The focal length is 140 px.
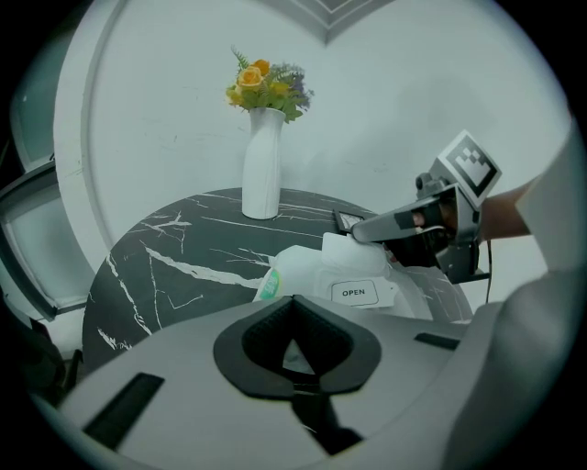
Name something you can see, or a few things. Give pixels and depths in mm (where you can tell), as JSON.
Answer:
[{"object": "OPEN label", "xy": [353, 292], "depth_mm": 123}, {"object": "white lid", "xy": [353, 253], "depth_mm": 157}, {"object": "pale wall", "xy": [414, 93]}]

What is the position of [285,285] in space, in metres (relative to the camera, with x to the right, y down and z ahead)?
(-0.007, 0.051, 0.127)

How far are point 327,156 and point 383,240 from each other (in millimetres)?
641

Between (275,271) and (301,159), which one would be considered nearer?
(275,271)

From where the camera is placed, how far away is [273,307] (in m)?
0.087

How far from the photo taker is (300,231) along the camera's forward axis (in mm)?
300

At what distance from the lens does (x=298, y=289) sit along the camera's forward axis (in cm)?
12.2

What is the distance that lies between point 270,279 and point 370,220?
0.129m

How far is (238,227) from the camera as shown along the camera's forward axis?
0.905 ft

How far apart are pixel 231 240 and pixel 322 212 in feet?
0.961

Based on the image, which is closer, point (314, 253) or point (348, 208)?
point (314, 253)

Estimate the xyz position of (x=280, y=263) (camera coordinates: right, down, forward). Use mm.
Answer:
(-13, 33, 139)

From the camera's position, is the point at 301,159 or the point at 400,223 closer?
the point at 400,223

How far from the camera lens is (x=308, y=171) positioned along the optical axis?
0.754 meters

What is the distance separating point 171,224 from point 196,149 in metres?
0.308

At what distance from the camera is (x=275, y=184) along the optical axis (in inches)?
11.82

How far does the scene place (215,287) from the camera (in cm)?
14.8

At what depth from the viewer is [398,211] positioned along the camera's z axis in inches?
4.85
